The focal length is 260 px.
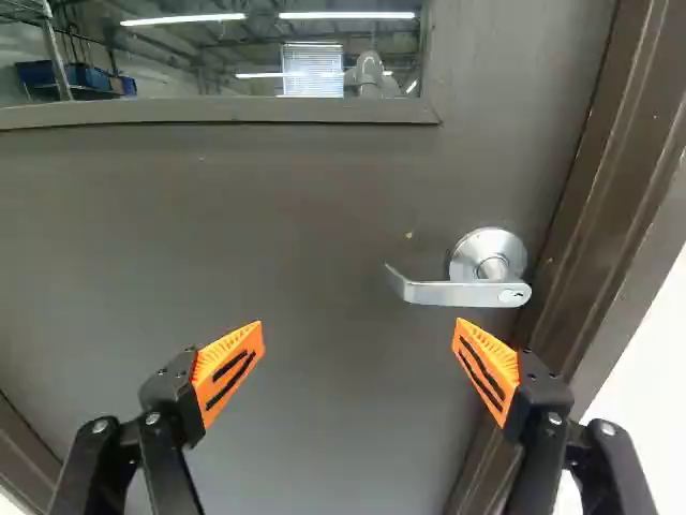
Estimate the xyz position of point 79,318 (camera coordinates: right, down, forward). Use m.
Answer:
(-0.376, 0.068, 0.341)

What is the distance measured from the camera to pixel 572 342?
0.248 meters

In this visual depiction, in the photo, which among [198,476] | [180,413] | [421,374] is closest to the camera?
[180,413]

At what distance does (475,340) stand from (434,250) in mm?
158

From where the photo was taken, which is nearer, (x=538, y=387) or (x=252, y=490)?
(x=538, y=387)

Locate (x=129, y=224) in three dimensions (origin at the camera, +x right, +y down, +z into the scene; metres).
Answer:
(-0.255, -0.050, 0.286)

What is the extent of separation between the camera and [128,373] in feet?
1.265

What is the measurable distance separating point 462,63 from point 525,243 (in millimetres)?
192

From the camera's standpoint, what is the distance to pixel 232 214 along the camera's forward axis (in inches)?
11.11

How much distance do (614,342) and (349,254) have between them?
0.266 metres

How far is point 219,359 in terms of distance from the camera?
13.5 cm

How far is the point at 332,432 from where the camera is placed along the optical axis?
1.419ft

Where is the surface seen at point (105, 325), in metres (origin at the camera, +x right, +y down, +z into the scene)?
(-0.343, 0.079, 0.347)

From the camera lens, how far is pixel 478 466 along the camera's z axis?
1.357 ft

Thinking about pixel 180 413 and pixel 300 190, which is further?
pixel 300 190

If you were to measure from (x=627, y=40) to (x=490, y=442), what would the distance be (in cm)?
48.8

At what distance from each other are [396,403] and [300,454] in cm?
21.3

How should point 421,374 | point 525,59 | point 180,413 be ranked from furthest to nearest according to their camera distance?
point 421,374
point 525,59
point 180,413

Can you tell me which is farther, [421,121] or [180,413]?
[421,121]

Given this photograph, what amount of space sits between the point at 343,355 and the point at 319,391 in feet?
0.265

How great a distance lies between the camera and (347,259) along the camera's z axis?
0.302 metres

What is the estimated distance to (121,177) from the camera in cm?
26.6

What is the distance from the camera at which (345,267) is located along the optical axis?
306 millimetres
